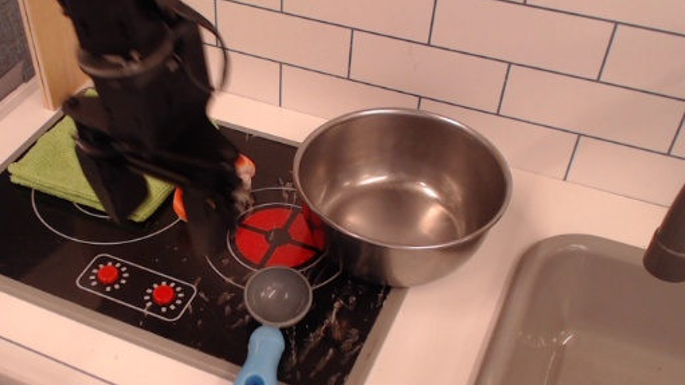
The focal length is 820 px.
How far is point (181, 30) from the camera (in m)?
0.345
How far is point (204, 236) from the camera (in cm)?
37.7
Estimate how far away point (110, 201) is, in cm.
41.1
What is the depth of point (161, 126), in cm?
35.6
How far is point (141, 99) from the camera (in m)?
0.340
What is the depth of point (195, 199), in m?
0.359
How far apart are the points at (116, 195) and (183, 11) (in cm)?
10.4
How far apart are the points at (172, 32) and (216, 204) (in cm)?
7.7
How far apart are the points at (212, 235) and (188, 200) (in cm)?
2.3
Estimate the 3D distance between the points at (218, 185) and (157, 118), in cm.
3.9
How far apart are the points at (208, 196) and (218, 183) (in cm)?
0.8
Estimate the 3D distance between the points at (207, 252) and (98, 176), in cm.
6.5
